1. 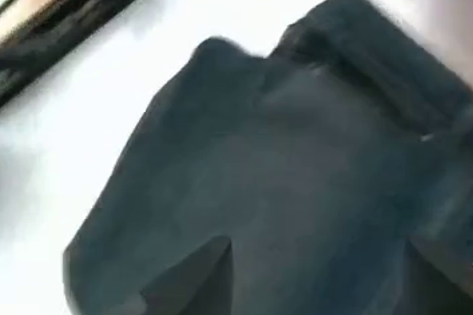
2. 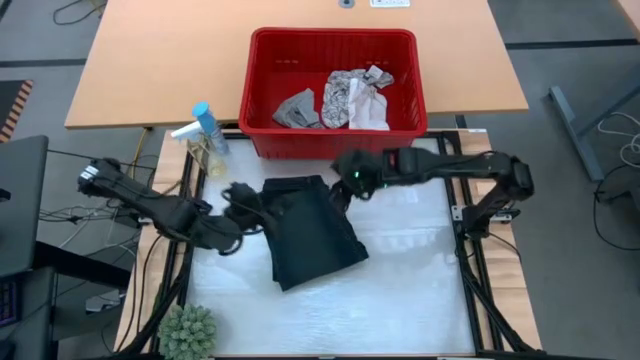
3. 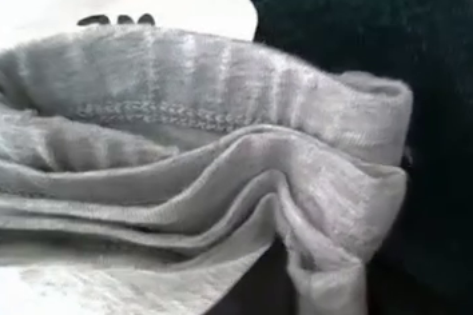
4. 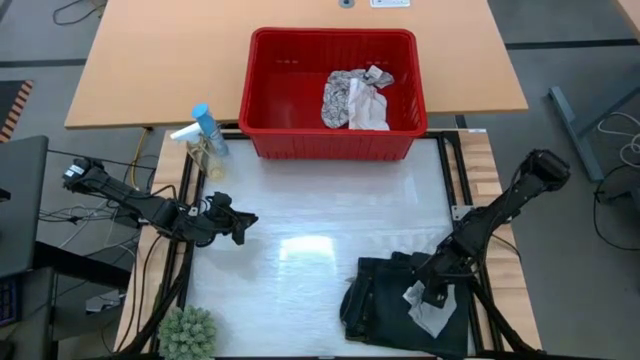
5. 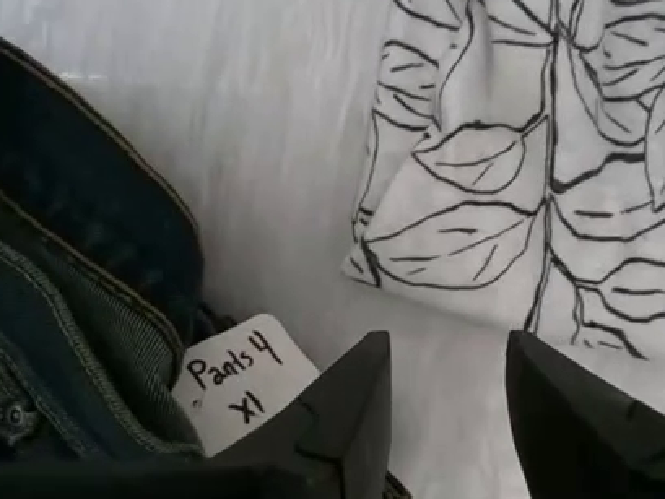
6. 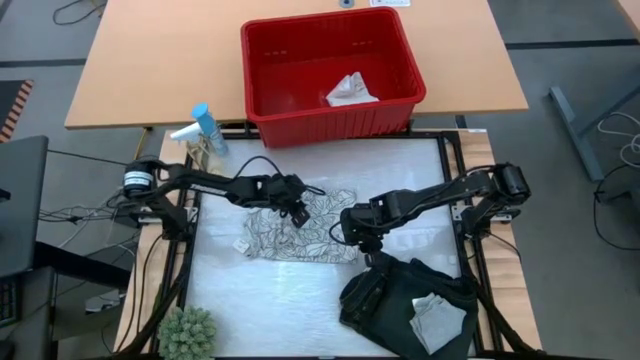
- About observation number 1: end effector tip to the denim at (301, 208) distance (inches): 9.6
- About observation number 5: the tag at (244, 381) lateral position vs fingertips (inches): left: 2.1
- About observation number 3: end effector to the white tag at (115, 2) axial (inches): 1.4
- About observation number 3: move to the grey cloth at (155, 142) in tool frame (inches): left: 1.6, up: 1.1 and forward: 0.4
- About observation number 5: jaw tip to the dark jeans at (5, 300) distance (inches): 3.7
